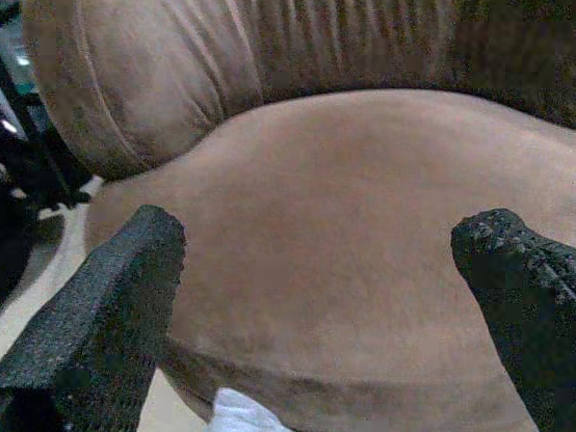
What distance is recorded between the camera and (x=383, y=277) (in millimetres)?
400

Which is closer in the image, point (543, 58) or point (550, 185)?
point (550, 185)

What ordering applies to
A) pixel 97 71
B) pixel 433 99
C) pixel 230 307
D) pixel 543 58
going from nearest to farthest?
pixel 230 307 → pixel 97 71 → pixel 543 58 → pixel 433 99

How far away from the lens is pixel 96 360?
0.06 m

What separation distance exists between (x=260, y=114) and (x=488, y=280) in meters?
0.65

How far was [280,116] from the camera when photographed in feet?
2.24

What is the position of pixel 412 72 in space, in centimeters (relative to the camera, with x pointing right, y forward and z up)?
(21.5, 72.6, 25.0)

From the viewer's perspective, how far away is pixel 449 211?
0.44 metres

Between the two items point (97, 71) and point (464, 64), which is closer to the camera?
point (97, 71)

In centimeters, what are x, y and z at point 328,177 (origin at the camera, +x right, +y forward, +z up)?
(4.6, 49.9, 4.6)

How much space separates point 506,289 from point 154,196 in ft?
1.66

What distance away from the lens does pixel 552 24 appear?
570 millimetres

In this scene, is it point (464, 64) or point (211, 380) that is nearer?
point (211, 380)

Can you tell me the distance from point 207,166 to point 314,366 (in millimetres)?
306

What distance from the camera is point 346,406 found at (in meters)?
0.41

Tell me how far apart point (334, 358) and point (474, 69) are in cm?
54.6

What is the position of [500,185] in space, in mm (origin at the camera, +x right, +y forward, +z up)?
(235, 468, 34)

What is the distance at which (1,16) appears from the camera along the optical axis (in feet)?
3.18

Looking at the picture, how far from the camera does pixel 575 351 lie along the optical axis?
0.219 ft

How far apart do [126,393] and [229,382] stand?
0.40 m

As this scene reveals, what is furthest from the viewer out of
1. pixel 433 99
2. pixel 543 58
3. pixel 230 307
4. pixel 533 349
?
pixel 433 99

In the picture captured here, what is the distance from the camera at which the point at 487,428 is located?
460mm

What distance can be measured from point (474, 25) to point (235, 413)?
64.7 cm
